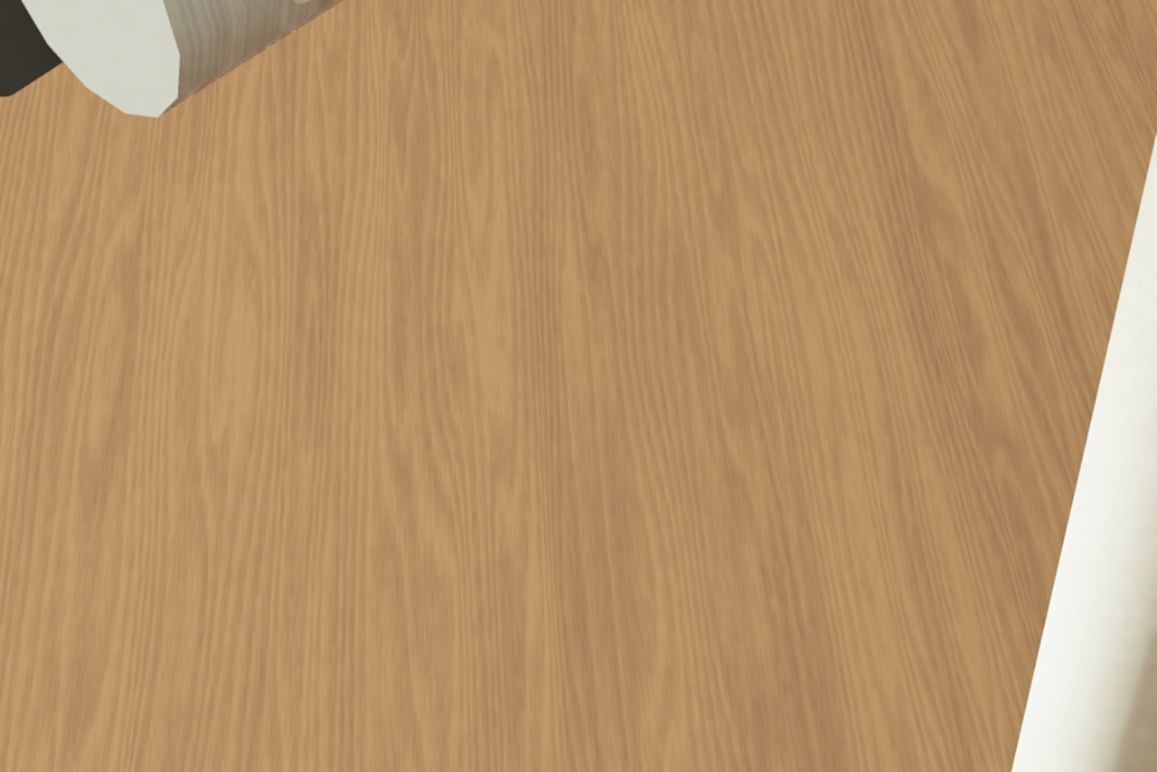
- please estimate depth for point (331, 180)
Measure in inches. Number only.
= 39.8
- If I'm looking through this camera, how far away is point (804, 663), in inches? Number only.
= 32.3
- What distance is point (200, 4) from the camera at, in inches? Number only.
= 15.2
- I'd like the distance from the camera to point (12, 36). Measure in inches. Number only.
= 21.1
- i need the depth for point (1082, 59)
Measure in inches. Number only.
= 42.7
